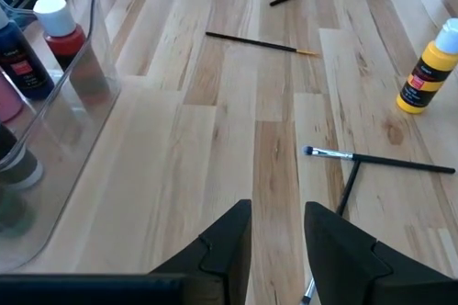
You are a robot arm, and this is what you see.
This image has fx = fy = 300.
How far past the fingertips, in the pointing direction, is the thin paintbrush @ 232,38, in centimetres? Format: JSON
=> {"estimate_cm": 34.8}
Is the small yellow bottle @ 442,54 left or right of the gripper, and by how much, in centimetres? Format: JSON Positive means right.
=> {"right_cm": 17.1}
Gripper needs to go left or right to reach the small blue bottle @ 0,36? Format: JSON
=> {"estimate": "left"}
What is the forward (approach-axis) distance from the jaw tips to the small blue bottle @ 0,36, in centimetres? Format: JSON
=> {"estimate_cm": 19.3}
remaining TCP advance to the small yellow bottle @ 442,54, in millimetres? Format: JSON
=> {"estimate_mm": 209}
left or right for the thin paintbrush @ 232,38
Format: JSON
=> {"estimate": "left"}
